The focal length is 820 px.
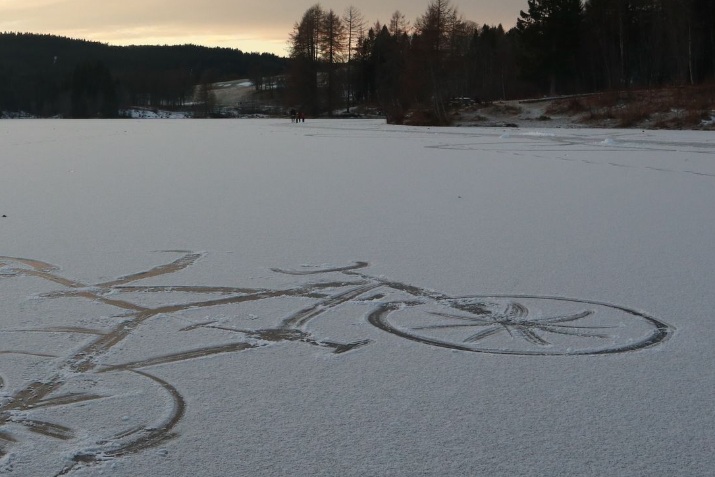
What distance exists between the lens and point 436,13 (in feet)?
166

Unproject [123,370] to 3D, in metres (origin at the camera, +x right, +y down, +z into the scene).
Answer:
(-0.97, 0.55, 3.34)

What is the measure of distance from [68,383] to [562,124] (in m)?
40.4

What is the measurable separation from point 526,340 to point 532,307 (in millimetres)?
668

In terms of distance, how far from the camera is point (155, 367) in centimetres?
340

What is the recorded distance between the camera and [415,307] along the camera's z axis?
15.0 feet

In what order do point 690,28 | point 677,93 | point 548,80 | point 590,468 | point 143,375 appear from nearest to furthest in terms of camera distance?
point 590,468, point 143,375, point 677,93, point 690,28, point 548,80

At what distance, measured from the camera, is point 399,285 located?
16.8 ft

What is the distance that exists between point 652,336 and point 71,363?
2.70 m

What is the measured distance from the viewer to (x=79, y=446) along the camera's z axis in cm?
257

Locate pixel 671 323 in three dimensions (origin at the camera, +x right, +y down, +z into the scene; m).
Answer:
(1.56, 0.42, 4.38)

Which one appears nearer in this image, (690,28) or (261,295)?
(261,295)

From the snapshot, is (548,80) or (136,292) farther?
(548,80)

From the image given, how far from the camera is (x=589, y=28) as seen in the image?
6318 centimetres

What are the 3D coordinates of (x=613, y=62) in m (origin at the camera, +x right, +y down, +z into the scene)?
(18.32, -12.80, 61.47)

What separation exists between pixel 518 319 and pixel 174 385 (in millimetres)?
1964

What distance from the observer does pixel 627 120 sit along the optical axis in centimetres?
3847

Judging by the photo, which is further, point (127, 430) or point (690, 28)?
point (690, 28)

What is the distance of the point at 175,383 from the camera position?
3214mm

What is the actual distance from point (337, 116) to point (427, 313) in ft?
220

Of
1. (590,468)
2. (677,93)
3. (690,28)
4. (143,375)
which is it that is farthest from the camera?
(690,28)

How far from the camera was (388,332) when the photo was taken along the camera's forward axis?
4093 mm

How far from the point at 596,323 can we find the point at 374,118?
204 feet
